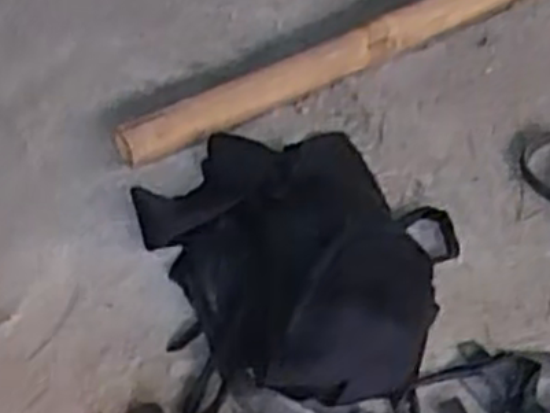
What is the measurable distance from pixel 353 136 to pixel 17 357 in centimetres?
27.2

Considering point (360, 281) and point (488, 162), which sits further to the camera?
point (488, 162)

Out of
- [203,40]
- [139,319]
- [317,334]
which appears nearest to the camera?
[317,334]

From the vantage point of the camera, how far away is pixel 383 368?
534 mm

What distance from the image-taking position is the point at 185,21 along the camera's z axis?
29.55 inches

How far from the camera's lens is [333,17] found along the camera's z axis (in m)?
0.76

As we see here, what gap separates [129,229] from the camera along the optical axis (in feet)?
2.02

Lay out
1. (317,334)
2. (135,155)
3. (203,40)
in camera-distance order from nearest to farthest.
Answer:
(317,334) < (135,155) < (203,40)

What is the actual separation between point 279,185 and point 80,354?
0.16m

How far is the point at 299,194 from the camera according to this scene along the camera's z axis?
0.61 metres

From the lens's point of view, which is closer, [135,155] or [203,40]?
[135,155]

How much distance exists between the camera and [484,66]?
28.58 inches

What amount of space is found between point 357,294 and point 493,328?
99mm

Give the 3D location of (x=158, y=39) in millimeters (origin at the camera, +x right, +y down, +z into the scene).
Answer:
(-89, -127, 743)

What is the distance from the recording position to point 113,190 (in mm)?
648

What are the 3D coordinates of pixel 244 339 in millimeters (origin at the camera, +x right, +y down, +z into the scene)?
(-17, 77, 555)

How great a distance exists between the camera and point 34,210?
25.00 inches

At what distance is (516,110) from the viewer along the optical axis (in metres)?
0.69

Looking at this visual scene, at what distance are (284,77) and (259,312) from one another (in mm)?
192

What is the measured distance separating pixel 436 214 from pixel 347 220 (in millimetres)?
73

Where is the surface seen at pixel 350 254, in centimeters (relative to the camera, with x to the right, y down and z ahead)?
(4.4, 2.8, 56.8)

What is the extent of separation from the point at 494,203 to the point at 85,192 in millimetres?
270
